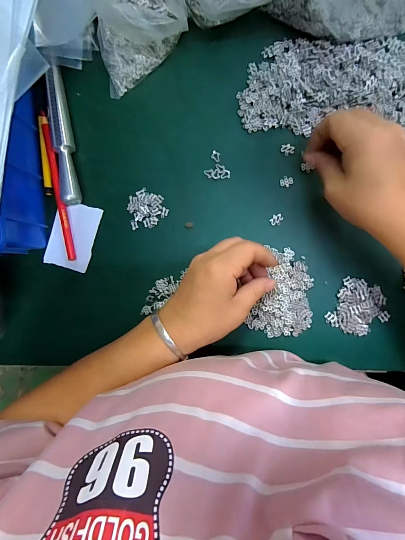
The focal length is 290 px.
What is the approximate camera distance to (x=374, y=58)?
0.30m

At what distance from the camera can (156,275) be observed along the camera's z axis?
1.080 feet

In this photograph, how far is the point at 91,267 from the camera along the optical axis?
1.107ft

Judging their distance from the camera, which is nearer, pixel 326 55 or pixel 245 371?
pixel 245 371

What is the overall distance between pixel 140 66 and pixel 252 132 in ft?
0.46

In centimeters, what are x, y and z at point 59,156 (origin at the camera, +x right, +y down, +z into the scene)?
(-15.8, -12.5, 31.6)

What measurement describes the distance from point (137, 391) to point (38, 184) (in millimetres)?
259

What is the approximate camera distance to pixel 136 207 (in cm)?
32.5

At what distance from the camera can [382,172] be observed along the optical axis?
0.712 feet

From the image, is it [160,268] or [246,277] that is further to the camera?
[160,268]

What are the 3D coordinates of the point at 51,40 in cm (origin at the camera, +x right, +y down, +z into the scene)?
(-16.0, -24.3, 30.3)

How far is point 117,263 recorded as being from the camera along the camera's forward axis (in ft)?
1.10

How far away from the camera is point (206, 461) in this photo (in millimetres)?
157

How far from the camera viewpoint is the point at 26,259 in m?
0.34

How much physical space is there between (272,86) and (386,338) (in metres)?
0.30

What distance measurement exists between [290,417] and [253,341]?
123 mm

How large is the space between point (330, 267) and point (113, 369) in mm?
241

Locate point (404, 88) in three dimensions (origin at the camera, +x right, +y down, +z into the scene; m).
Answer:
(0.208, -0.187, 0.294)

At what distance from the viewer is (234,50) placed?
1.047 ft

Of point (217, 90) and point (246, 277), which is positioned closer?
point (246, 277)

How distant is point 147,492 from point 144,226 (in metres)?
0.25
